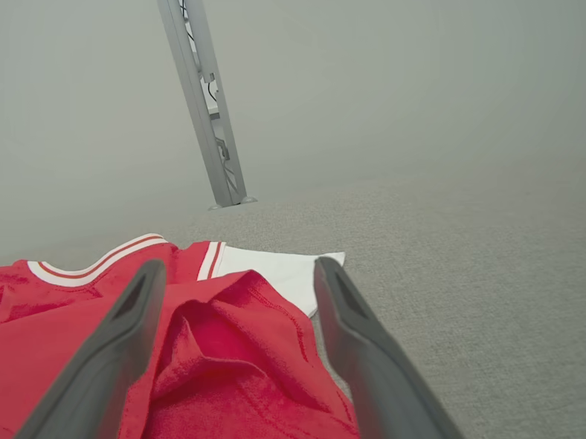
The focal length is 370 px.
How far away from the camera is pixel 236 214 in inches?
17.32

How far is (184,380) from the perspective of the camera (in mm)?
171

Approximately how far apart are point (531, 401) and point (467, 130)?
2.142 feet

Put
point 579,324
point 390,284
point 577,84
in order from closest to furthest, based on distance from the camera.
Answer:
point 579,324
point 390,284
point 577,84

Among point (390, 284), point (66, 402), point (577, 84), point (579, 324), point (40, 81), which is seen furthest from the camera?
point (577, 84)

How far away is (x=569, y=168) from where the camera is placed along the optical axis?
41.2 cm

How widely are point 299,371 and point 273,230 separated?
0.21m

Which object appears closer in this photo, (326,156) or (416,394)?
(416,394)

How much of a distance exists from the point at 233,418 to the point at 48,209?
0.79 m

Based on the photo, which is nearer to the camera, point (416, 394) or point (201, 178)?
point (416, 394)

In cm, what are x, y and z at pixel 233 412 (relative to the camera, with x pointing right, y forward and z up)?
(-2.9, 17.8, -9.7)

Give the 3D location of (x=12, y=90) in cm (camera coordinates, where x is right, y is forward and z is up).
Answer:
(-54.0, 64.4, 25.3)

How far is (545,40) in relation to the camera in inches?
27.02

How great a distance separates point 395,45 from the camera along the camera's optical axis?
2.218 feet

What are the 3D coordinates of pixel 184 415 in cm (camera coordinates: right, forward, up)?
(-5.4, 17.2, -9.8)

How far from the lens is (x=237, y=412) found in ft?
0.58

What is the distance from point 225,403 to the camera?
180 millimetres

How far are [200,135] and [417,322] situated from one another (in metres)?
0.59

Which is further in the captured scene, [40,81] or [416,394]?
[40,81]

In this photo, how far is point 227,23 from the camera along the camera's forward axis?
0.64 metres

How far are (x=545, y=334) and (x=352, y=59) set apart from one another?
0.57 meters

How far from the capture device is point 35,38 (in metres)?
0.61

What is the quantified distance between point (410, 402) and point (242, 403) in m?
0.14
